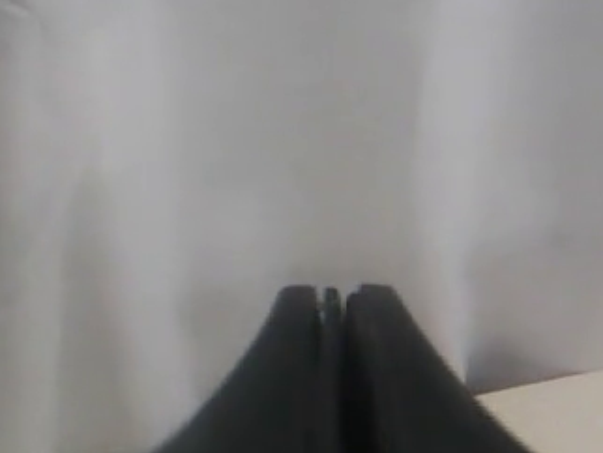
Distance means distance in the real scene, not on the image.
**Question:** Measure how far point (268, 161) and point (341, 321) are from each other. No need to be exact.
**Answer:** 369 millimeters

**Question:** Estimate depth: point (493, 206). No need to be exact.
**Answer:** 527 millimeters

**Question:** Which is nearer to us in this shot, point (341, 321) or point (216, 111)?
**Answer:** point (341, 321)

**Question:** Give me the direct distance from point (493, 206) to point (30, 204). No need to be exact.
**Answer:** 252 millimeters

